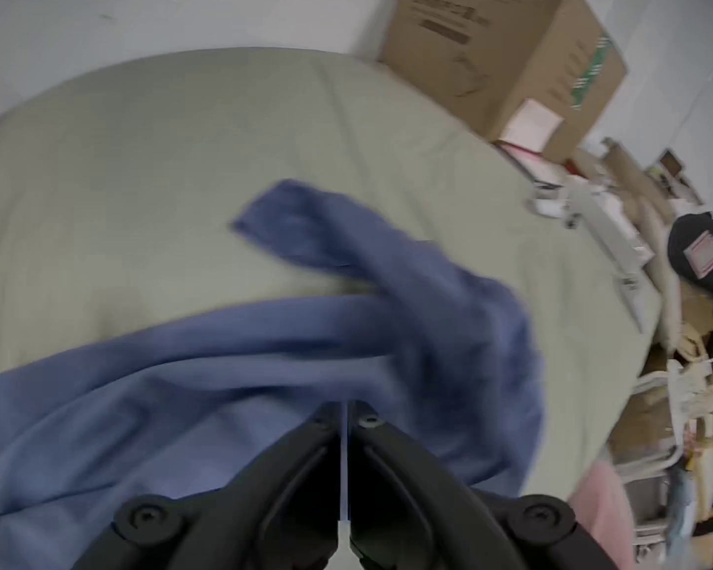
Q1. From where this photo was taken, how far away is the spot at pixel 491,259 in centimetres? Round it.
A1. 32

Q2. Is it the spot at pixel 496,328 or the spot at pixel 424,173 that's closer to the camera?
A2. spot at pixel 496,328

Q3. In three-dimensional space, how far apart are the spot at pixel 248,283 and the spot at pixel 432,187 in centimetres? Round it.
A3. 28

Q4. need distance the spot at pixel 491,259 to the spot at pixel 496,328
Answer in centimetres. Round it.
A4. 16

